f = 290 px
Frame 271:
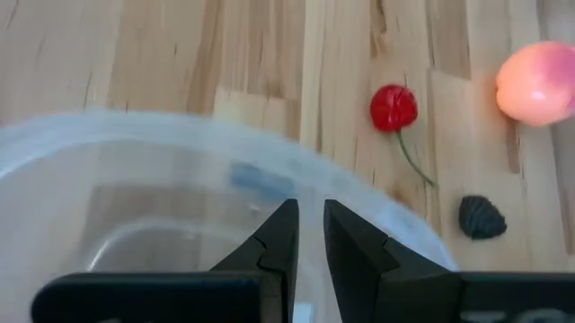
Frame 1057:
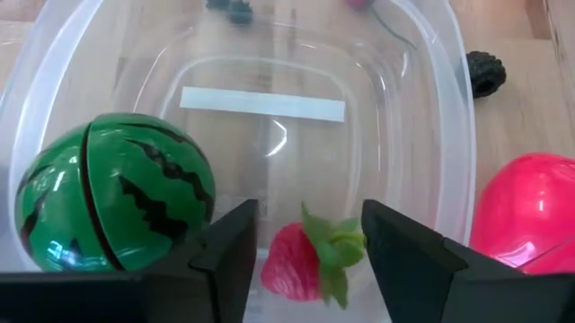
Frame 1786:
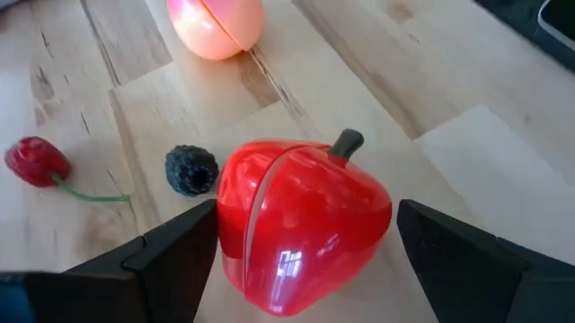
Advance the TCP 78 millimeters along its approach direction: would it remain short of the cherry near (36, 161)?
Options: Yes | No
No
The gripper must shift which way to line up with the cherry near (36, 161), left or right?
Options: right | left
left
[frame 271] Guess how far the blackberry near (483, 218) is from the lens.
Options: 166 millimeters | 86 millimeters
166 millimeters
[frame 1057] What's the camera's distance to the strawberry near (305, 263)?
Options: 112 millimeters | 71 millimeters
112 millimeters
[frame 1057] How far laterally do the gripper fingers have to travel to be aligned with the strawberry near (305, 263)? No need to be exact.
4 millimeters to the left
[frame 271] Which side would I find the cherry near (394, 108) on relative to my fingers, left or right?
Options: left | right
right
